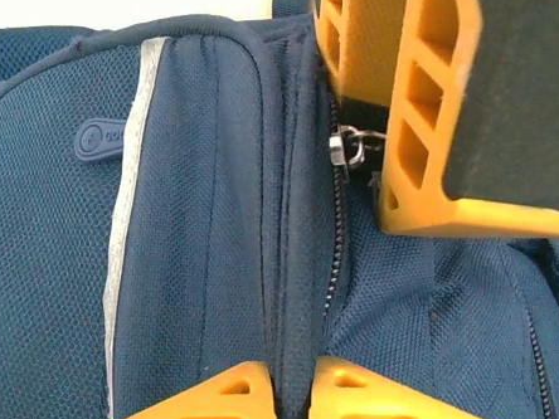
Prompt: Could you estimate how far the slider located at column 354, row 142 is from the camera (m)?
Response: 0.104 m

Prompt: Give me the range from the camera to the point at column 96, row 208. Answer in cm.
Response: 13.8 cm

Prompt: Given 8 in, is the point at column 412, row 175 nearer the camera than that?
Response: Yes

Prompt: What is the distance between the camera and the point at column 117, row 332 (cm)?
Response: 11.7 cm

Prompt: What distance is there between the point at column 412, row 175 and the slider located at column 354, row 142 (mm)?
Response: 24 mm

